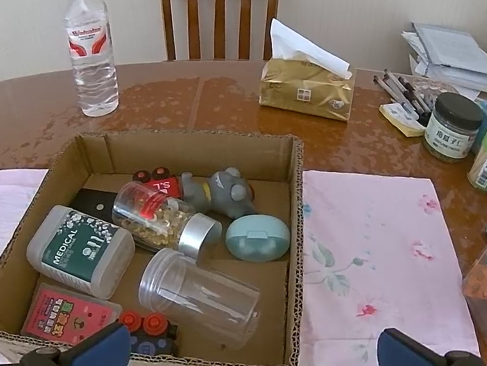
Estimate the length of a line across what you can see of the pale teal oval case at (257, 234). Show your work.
Real size ~ 4.5 cm
Opposite edges: (257, 214), (257, 261)
Size in pixels = 261 - 214 = 47 px
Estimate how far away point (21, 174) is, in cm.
43.7
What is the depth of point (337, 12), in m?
1.110
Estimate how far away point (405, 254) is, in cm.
38.1
